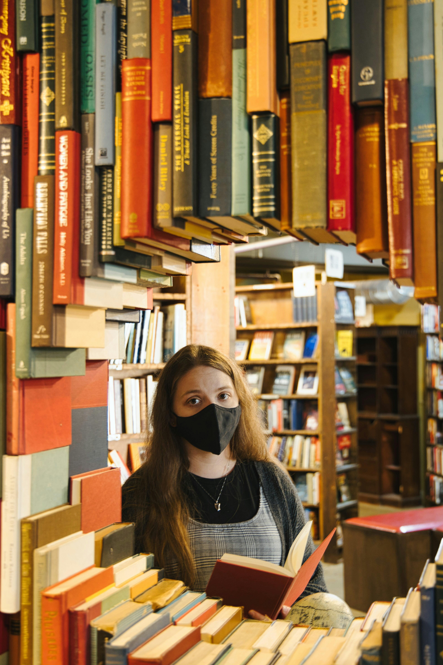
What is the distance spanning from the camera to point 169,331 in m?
3.62

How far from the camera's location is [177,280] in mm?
3753

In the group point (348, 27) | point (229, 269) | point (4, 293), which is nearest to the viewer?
point (348, 27)

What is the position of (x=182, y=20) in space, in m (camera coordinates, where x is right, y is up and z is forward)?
(-0.06, 0.49, 0.90)

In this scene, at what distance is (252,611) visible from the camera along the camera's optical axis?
4.10 ft

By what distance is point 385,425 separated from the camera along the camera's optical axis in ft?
26.7

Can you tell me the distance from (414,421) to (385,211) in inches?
304

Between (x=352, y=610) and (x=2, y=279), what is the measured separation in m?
3.85

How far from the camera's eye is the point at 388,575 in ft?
11.8

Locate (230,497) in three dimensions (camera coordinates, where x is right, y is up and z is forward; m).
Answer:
(0.03, -0.50, 1.71)

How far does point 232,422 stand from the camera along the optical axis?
1679 mm

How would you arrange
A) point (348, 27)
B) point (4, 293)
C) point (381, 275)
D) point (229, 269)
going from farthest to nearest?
point (381, 275) → point (229, 269) → point (4, 293) → point (348, 27)

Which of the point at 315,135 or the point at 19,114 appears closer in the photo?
the point at 315,135

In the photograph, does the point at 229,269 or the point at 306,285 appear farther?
the point at 306,285

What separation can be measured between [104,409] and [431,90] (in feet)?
2.69

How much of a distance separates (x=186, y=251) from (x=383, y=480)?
7.73 metres

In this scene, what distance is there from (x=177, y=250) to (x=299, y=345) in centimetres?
477

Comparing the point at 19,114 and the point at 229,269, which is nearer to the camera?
the point at 19,114

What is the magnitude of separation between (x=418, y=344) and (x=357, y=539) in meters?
4.98

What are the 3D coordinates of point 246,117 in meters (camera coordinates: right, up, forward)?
(0.04, 0.33, 0.88)

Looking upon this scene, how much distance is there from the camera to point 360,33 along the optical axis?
811mm

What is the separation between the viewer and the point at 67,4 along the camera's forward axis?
98 cm

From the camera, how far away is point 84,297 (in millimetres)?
955
